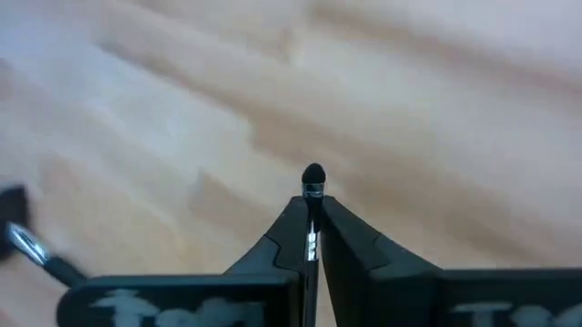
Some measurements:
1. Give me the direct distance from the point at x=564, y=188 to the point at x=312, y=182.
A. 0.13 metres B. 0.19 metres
A. 0.13 metres
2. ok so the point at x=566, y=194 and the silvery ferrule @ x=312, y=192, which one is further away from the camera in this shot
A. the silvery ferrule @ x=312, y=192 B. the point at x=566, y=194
B. the point at x=566, y=194
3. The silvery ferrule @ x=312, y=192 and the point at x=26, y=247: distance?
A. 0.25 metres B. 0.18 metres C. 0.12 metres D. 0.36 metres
A. 0.25 metres
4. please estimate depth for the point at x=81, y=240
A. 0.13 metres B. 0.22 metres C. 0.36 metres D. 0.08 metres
B. 0.22 metres
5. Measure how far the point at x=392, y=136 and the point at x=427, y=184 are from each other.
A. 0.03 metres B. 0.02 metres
A. 0.03 metres
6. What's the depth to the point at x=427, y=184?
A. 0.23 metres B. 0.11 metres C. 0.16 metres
C. 0.16 metres
